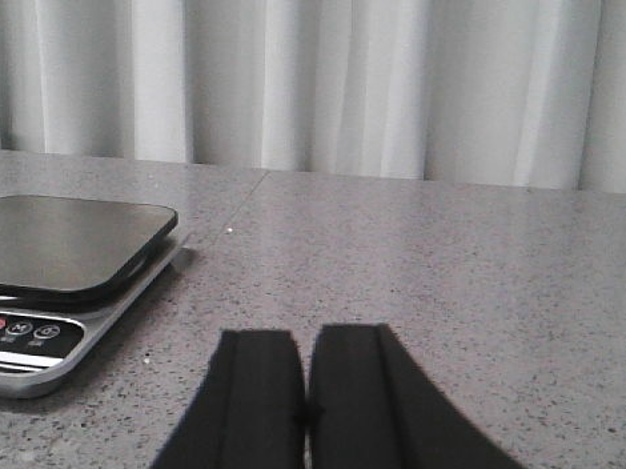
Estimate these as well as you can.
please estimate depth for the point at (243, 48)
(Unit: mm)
722 mm
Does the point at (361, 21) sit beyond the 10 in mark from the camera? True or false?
True
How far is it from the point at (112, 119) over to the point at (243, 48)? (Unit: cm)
18.3 cm
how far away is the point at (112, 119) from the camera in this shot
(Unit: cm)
77.2 cm
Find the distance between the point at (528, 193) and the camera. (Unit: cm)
68.2 cm
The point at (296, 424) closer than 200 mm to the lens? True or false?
True
